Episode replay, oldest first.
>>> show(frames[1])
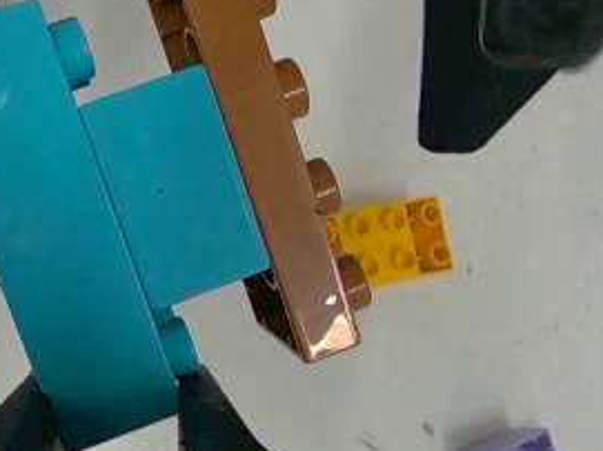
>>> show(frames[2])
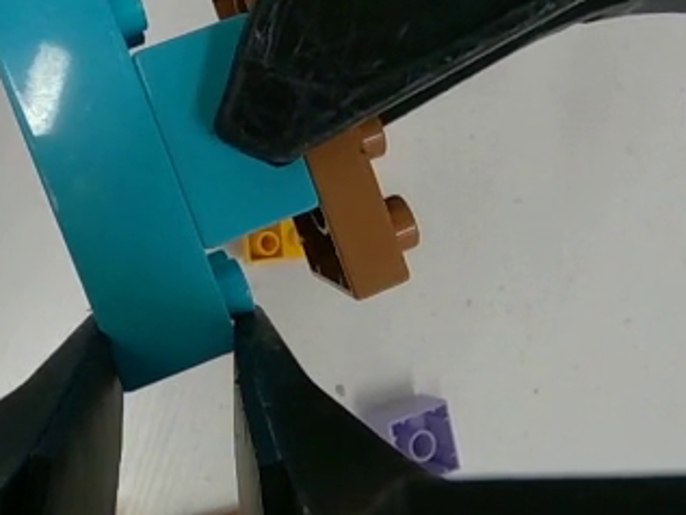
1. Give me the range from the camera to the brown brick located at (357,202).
About 0.135 m
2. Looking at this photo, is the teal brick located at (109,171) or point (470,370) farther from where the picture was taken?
Point (470,370)
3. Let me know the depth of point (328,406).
About 0.101 m
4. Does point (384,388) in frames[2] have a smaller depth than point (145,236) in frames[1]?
No
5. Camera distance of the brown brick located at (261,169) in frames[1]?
About 0.130 m
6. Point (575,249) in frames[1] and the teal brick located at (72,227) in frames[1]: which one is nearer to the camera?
The teal brick located at (72,227) in frames[1]
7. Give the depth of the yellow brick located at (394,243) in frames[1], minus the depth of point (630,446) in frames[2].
-0.118 m
